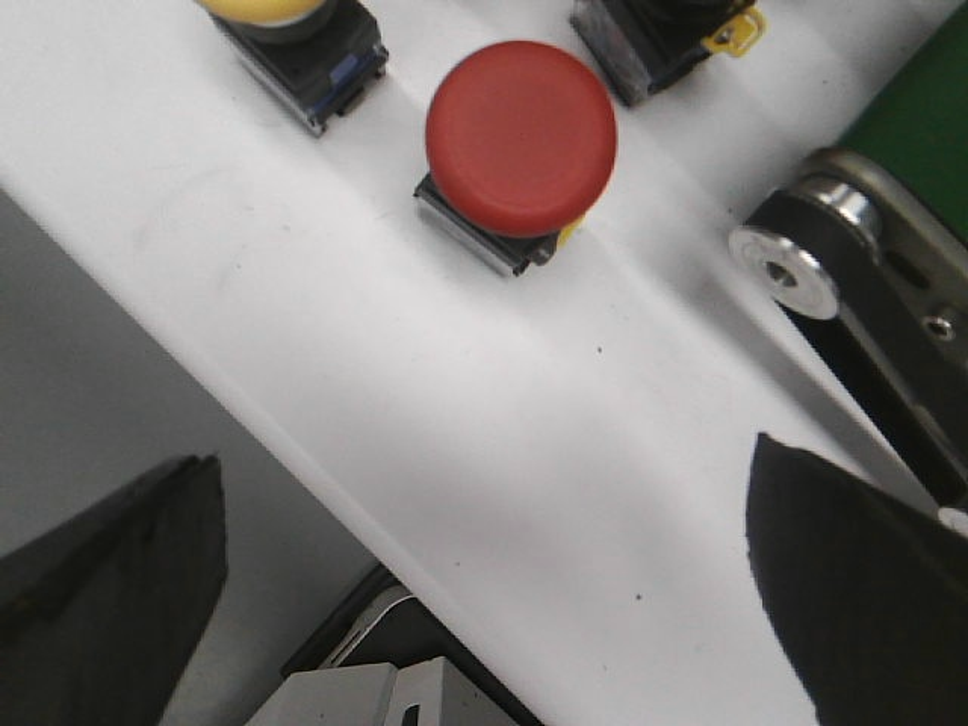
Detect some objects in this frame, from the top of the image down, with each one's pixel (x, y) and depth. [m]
1. green object: [915, 129]; 0.157 m
2. red push button: [521, 139]; 0.145 m

